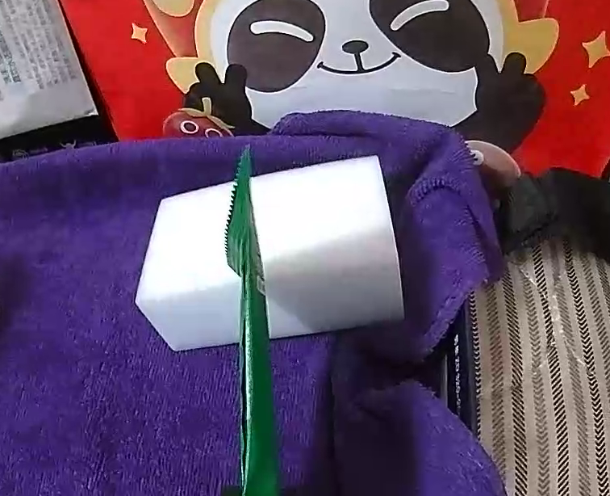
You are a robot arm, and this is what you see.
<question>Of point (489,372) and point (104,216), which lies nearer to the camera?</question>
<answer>point (489,372)</answer>
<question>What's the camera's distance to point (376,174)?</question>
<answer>15.9 cm</answer>
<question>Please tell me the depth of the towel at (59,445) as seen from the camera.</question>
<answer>14.3 cm</answer>
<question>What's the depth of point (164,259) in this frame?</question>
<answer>15.3 cm</answer>
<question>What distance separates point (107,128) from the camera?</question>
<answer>21.9 cm</answer>
